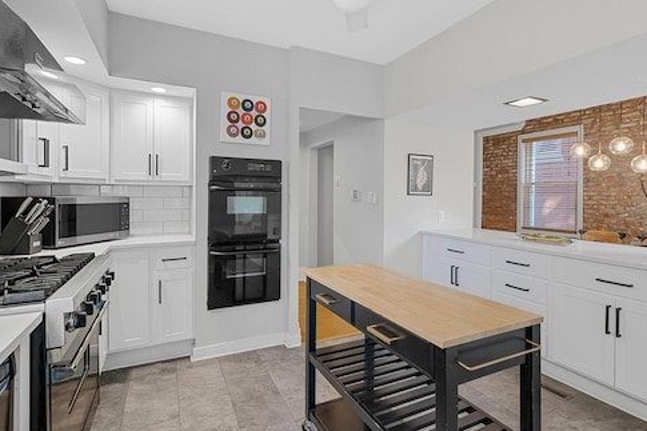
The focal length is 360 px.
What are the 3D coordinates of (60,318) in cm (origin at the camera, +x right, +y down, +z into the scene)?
(-99, 38, 136)

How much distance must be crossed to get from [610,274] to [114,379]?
11.5ft

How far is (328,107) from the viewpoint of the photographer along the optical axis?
3.45m

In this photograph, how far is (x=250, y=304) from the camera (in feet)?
10.6

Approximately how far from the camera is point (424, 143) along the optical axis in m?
3.98

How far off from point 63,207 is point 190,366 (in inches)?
60.4

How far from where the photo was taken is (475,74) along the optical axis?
265 centimetres

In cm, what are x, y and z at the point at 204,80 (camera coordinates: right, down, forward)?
(-101, -115, 299)

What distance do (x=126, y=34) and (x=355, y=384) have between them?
2950 mm

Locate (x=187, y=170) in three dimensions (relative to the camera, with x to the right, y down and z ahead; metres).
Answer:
(-1.21, -0.41, 3.17)

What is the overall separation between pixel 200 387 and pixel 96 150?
6.50 ft

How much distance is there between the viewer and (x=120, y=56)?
270 cm

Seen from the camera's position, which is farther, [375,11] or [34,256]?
[375,11]

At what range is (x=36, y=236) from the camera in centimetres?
235

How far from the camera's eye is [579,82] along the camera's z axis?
7.96 feet

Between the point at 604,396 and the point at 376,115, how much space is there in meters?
2.90

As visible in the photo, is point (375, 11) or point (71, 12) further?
point (375, 11)

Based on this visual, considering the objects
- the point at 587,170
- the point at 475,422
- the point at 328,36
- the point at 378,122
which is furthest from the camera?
the point at 587,170

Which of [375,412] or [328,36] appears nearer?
[375,412]

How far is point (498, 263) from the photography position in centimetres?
313

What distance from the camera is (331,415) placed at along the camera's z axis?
80.8 inches

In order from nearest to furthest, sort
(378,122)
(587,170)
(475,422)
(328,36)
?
(475,422) → (328,36) → (378,122) → (587,170)

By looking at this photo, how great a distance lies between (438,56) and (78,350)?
3.14 meters
